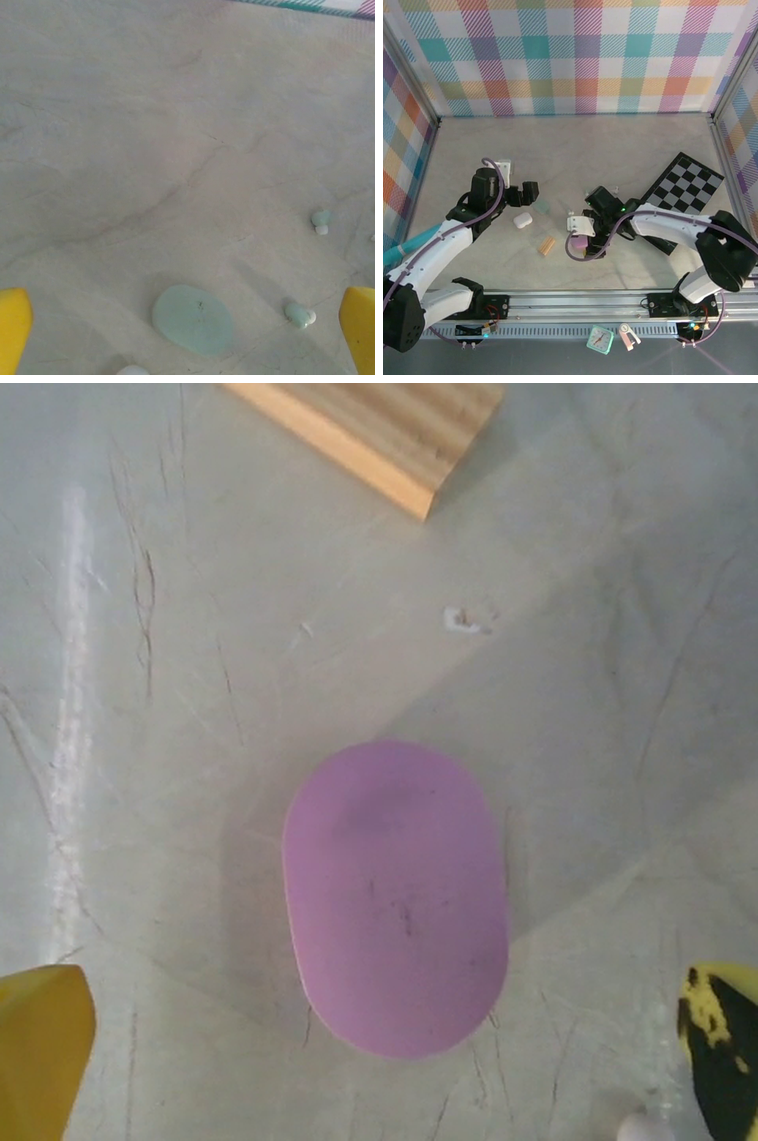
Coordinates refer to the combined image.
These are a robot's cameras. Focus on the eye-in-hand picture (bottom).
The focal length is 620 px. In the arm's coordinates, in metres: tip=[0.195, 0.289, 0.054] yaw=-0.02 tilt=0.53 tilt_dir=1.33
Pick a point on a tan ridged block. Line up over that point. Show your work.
Tan ridged block: at (375, 431)
Spot straight below the gripper: (367, 957)
Offset right in the picture ≈ 0.003 m
Offset up in the picture ≈ 0.106 m
Picture right, in the arm's axes = (cos(yaw), sin(yaw)) = (cos(-0.02), sin(-0.02)) = (1.000, -0.020)
Picture up, in the arm's axes = (-sin(yaw), cos(yaw)) = (0.020, 1.000)
Move = offset right · picture right + offset up · picture up = 0.003 · (1.000, -0.020) + 0.106 · (0.020, 1.000) = (0.005, 0.106) m
Target = tip + move = (0.195, 0.289) + (0.005, 0.106) = (0.200, 0.395) m
Distance to move = √(0.005² + 0.106²) = 0.106 m
Already lined up (within 0.02 m)? 0.106 ≥ 0.02, so no
